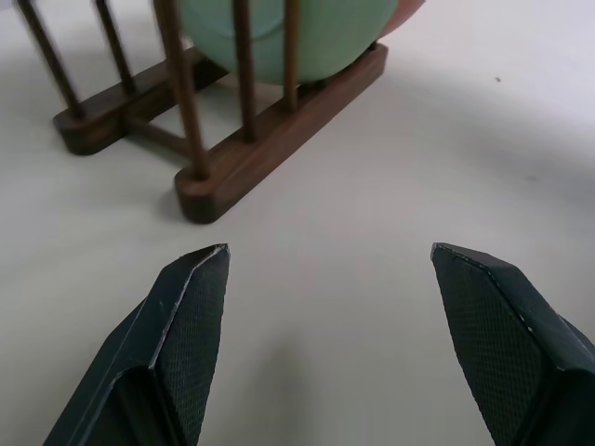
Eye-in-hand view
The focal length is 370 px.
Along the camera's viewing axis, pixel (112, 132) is 219 millimetres out.
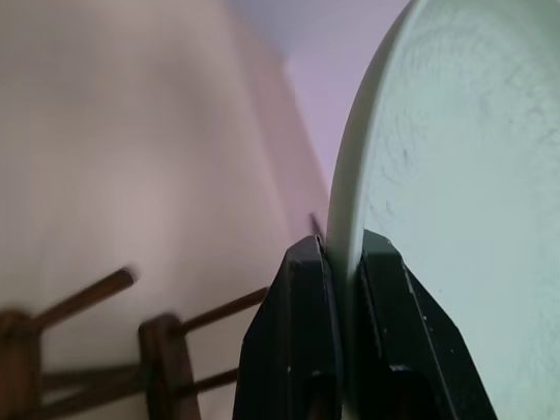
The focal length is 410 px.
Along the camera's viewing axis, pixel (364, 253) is 77 millimetres out.
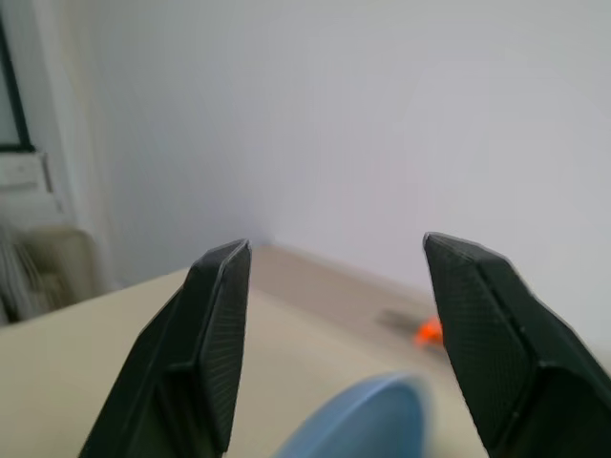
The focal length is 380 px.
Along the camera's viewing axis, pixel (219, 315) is 68 millimetres out.
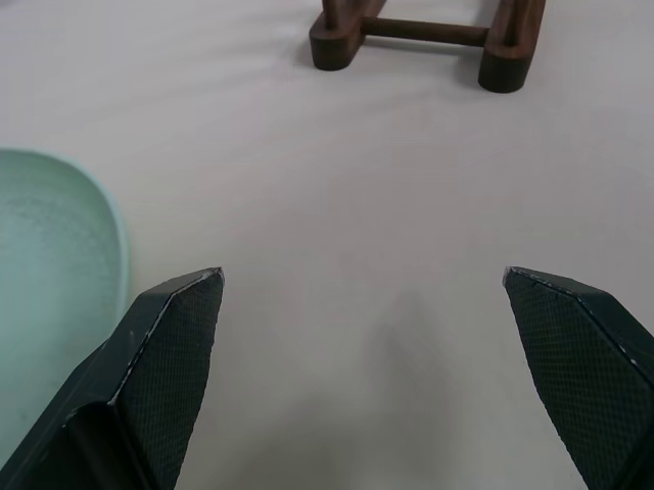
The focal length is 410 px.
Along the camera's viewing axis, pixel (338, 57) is 230 millimetres out.
